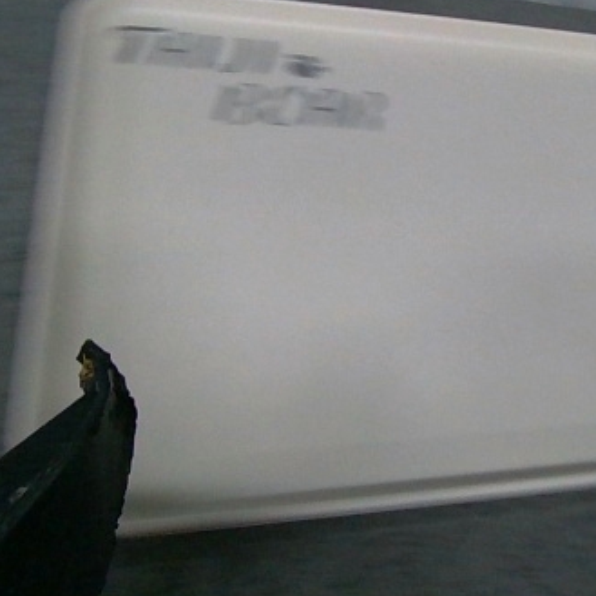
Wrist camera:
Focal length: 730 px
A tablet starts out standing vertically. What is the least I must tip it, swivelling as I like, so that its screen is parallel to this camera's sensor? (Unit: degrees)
51 degrees
